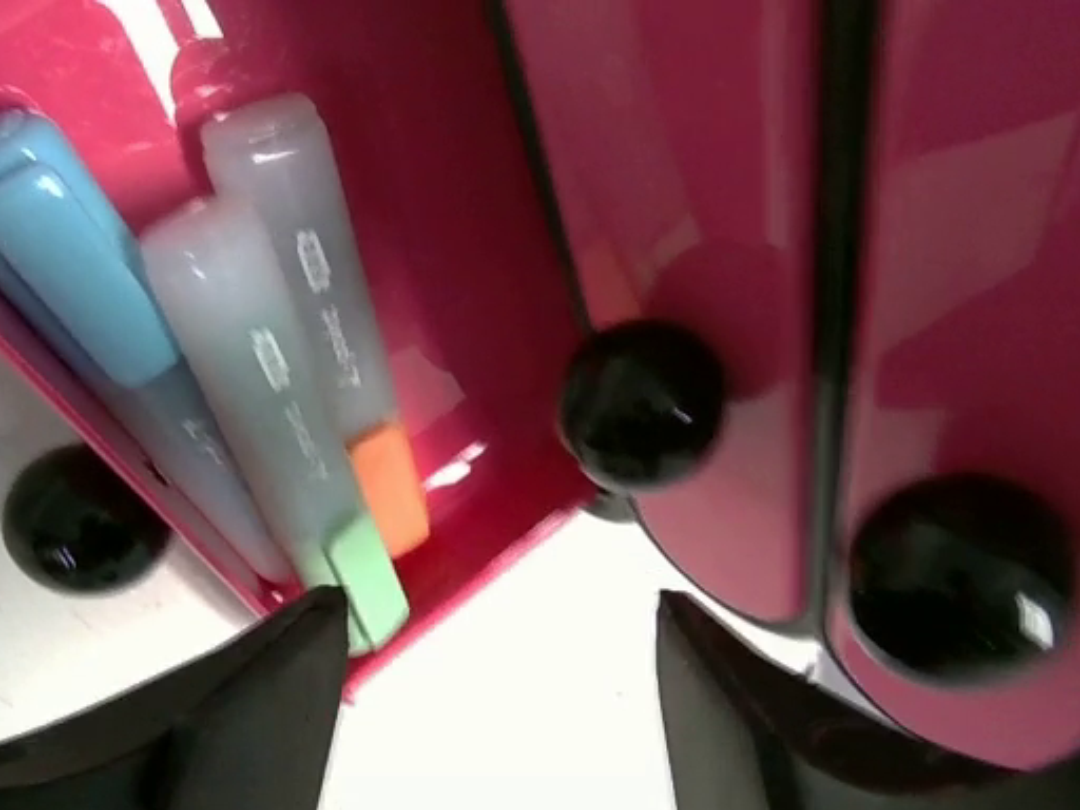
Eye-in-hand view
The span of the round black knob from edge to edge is 0.03 m.
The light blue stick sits 0.13 m from the camera.
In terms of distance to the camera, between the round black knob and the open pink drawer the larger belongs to the open pink drawer.
